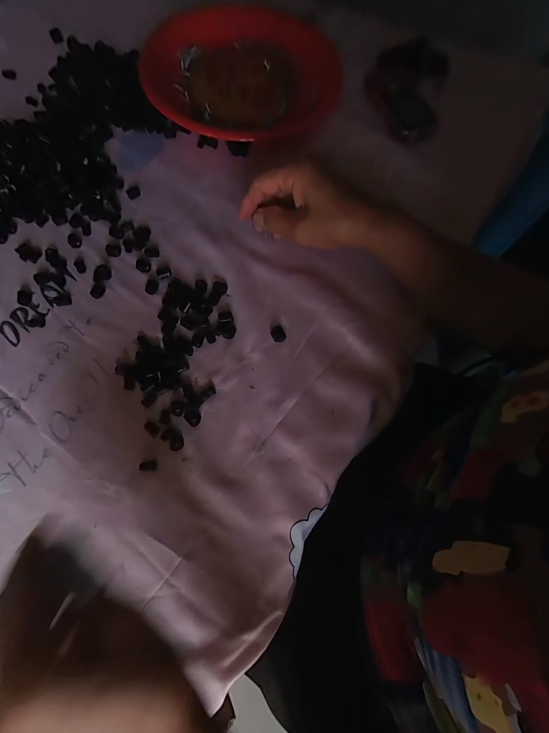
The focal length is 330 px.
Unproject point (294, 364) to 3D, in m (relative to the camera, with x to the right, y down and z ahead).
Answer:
(0.021, 0.002, 0.332)

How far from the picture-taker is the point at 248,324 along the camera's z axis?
35.6cm

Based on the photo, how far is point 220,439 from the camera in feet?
0.999

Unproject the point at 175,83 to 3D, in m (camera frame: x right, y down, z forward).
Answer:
(-0.132, -0.366, 0.484)

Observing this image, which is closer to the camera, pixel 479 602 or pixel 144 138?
pixel 479 602

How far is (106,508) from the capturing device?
0.279 meters

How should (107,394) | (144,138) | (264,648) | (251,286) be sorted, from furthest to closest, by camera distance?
(144,138) > (251,286) > (107,394) > (264,648)

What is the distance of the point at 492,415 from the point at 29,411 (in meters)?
0.409

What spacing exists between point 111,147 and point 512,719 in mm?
636

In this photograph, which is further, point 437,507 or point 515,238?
point 515,238

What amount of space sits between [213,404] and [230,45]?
1.752 ft

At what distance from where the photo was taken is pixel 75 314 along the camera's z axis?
1.193ft

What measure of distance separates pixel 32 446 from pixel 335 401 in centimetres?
29.4

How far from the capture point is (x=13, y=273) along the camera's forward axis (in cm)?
38.6

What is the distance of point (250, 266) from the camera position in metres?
0.381

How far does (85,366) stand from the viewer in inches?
13.29

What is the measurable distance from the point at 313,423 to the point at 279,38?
0.562 metres

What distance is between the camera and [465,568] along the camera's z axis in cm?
16.8

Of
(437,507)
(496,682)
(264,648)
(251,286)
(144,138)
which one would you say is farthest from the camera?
(144,138)

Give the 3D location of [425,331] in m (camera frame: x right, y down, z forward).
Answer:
(0.158, -0.031, 0.346)

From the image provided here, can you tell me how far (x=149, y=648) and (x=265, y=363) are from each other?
24.1cm

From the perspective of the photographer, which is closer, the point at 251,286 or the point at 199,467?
the point at 199,467

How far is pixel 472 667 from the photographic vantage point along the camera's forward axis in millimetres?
145
